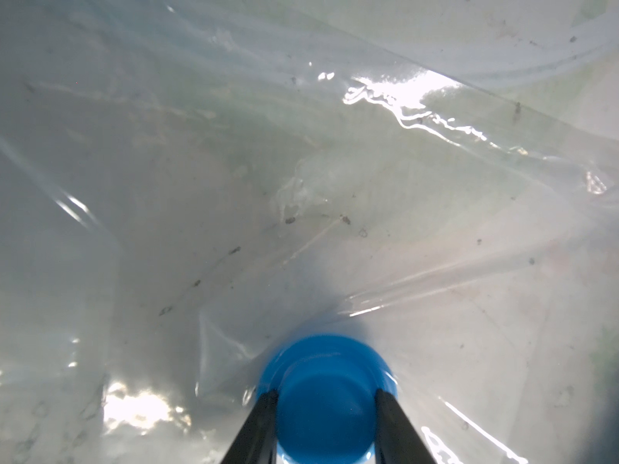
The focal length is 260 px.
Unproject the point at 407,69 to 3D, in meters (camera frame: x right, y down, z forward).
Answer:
(0.037, -0.058, 0.097)

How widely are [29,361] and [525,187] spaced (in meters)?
0.194

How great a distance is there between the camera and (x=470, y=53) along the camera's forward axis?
10.0 cm

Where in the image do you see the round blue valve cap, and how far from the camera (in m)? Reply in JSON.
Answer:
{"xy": [325, 397], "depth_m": 0.079}

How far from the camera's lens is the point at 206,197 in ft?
0.302

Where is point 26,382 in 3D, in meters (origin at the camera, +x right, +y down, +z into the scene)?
(-0.091, 0.045, 0.090)

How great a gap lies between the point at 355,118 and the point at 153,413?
124 mm

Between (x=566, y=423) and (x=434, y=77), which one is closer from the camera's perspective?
(x=434, y=77)

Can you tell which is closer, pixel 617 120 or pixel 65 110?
pixel 65 110

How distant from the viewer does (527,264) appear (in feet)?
0.363

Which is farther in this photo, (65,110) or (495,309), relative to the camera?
(495,309)

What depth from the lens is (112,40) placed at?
8.5 cm

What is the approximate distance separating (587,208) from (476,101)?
0.246 ft

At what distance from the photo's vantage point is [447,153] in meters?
0.101

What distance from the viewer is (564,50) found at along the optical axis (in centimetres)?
10.4

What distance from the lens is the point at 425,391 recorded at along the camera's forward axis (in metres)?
0.109

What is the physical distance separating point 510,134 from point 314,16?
89 millimetres

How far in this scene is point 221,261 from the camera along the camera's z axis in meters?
0.094
